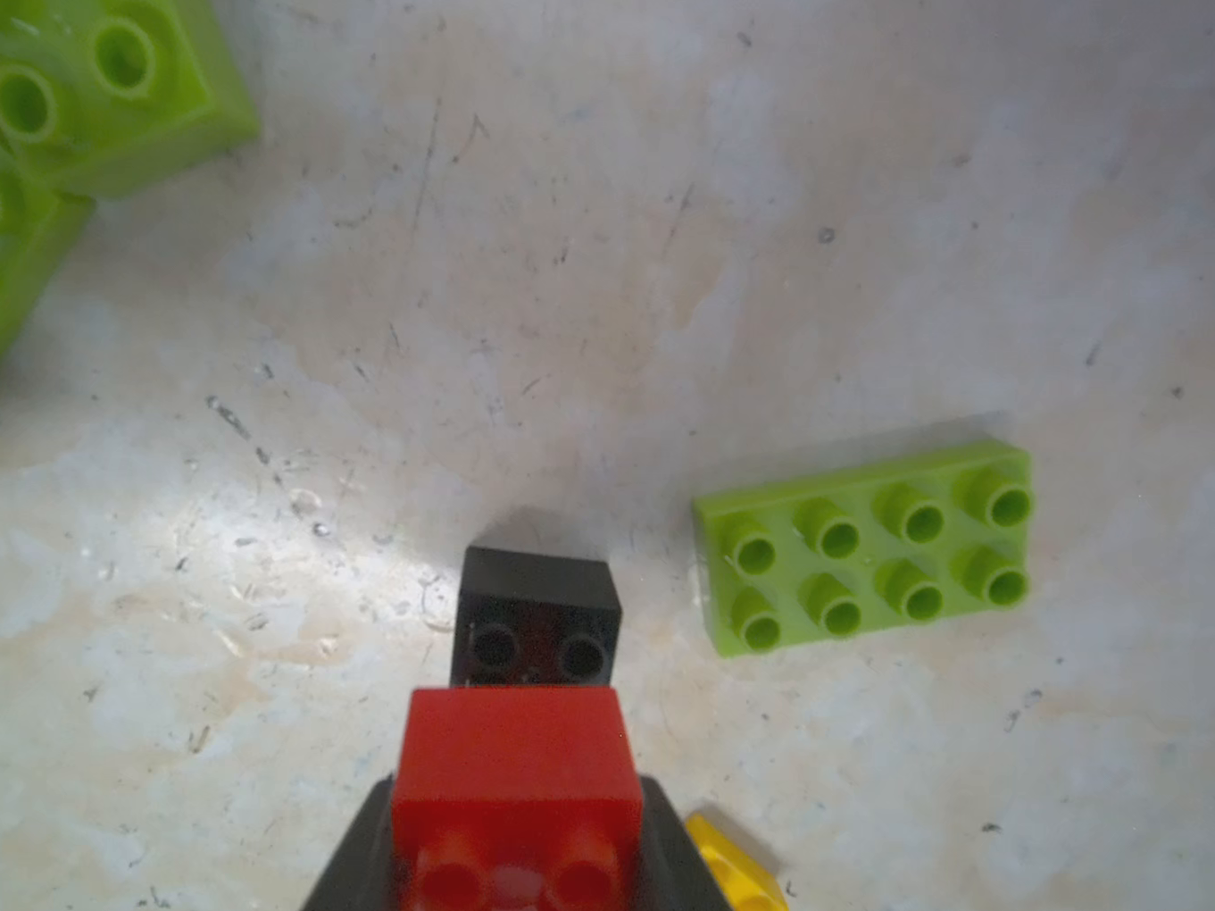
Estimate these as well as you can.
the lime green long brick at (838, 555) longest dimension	62 millimeters.
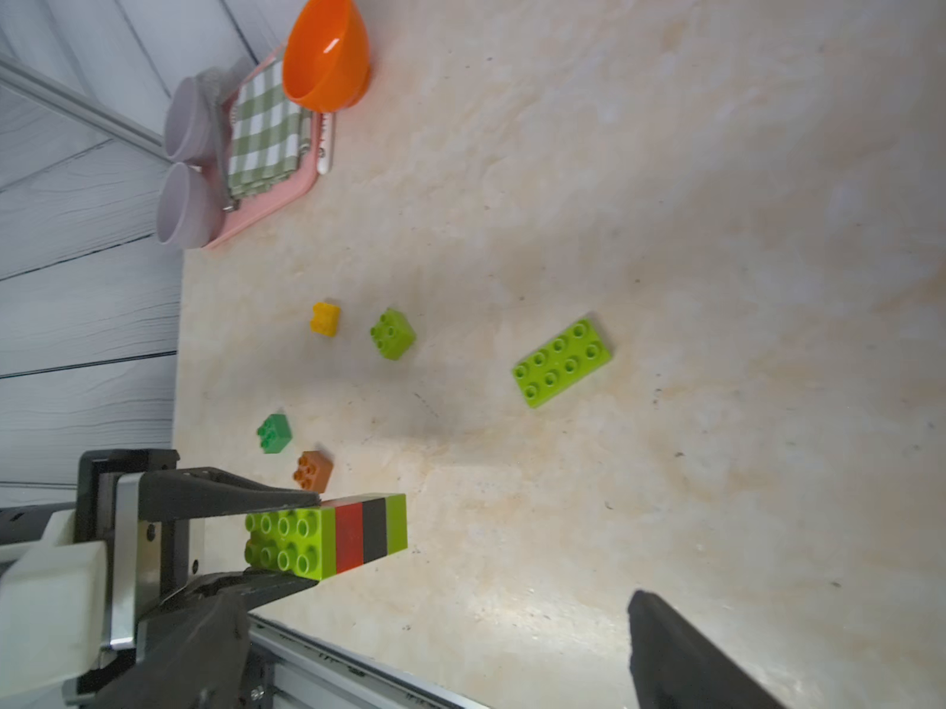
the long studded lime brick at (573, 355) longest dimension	63 millimeters.
